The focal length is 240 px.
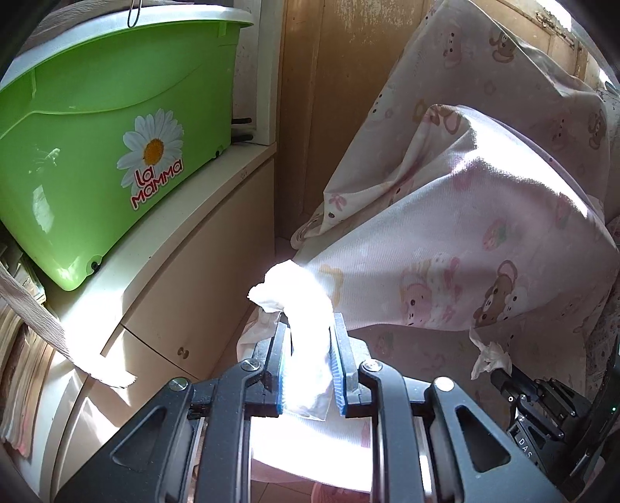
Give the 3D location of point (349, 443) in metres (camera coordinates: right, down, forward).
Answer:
(0.035, 0.161, 0.159)

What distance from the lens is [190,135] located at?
0.29m

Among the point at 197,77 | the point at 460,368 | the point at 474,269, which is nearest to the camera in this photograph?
the point at 474,269

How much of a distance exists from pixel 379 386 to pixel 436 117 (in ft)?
0.72

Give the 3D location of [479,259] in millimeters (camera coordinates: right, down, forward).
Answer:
(151, 1, 170)

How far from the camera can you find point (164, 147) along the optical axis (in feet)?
0.81

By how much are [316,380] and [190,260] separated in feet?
0.97

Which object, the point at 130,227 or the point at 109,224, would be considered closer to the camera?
the point at 109,224

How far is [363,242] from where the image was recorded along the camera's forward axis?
0.17m

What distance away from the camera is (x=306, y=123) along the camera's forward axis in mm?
561

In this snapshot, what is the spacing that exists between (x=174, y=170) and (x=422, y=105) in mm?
351

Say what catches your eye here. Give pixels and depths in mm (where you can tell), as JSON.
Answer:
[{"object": "crumpled white tissue", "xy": [298, 298], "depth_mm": 121}, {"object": "wooden wall", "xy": [310, 97], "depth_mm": 503}, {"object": "cream cabinet", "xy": [186, 279], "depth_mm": 330}, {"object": "white paper strip", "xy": [47, 329]}]

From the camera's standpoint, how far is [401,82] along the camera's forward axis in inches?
8.51

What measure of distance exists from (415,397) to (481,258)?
0.16 m

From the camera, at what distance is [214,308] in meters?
0.45

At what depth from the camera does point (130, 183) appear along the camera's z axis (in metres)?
0.22

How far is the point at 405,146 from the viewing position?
24.5 centimetres

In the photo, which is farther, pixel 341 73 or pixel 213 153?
pixel 341 73
